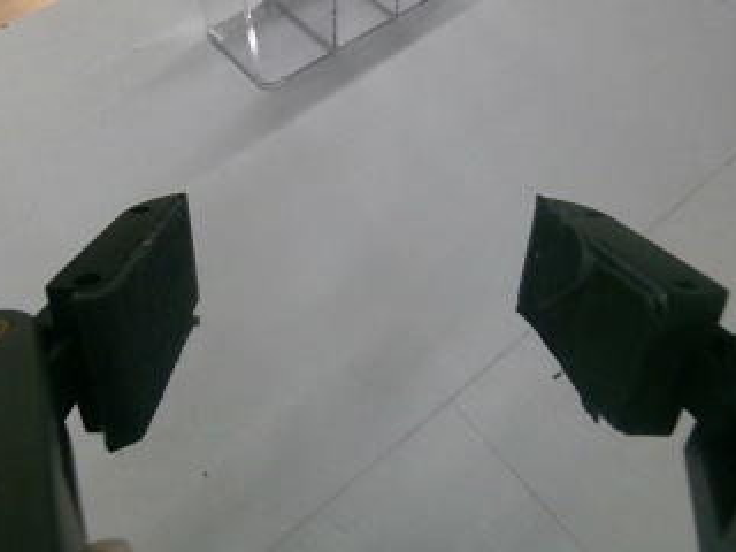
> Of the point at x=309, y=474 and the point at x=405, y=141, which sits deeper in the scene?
The point at x=405, y=141.
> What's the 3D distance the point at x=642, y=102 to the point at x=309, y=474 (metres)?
0.221 m.
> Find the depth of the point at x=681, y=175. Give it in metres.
0.221 m.
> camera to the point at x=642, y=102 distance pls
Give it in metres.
0.241 m.
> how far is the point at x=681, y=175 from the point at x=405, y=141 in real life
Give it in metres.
0.117 m.
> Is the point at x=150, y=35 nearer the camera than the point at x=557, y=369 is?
No.
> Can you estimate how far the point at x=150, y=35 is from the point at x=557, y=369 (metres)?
0.255 m.
